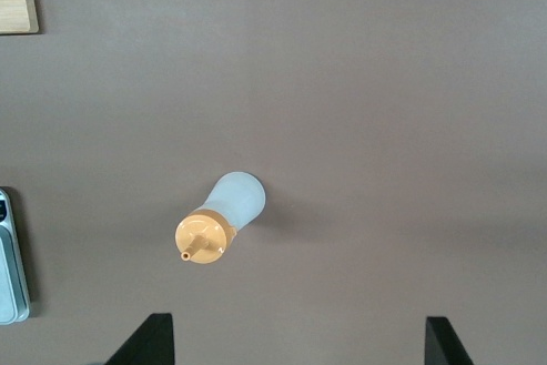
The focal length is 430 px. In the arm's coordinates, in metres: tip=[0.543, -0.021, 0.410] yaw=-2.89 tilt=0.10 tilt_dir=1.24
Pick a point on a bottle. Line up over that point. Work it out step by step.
Bottle: at (223, 219)
Spot straight below the gripper: (336, 154)
Gap right in the picture ≈ -0.112 m
Gap up in the picture ≈ -0.045 m
Picture right, in the arm's axes = (cos(yaw), sin(yaw)) = (cos(-2.89), sin(-2.89)) = (-0.969, -0.249)
Picture up, in the arm's axes = (-sin(yaw), cos(yaw)) = (0.249, -0.969)
Move = gap right × picture right + gap up × picture up = -0.112 × (-0.969, -0.249) + (-0.045) × (0.249, -0.969) = (0.097, 0.071) m
New position = tip + move = (0.543, -0.021) + (0.097, 0.071) = (0.640, 0.050) m
Length of the move = √(0.097² + 0.071²) = 0.120 m
Lined up before moving (within 0.02 m)? 0.120 ≥ 0.02, so no
